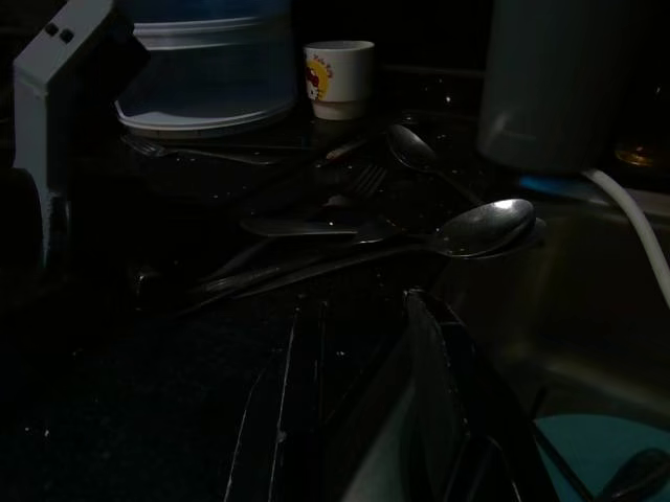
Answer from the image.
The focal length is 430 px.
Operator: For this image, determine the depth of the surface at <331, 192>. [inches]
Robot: 13.5
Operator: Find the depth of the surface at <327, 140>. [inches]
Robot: 17.7
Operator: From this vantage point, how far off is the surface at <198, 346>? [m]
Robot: 0.209
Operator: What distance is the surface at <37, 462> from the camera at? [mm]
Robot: 161
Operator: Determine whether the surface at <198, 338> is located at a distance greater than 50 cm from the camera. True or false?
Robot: false
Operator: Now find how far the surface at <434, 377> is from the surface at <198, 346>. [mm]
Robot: 156
